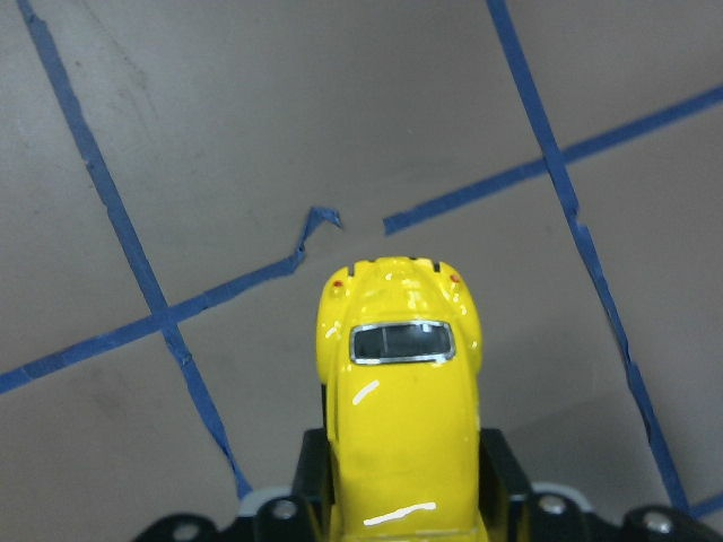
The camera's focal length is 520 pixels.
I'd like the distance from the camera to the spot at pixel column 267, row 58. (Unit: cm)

~28.9 centimetres.

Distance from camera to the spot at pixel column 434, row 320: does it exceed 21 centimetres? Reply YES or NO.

NO.

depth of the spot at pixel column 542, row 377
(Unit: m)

~0.309 metres.

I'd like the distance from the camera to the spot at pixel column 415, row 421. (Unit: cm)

~13.1 centimetres.

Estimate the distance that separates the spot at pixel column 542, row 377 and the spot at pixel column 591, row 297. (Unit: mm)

~55 millimetres.

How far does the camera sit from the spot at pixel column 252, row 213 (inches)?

~11.6 inches.

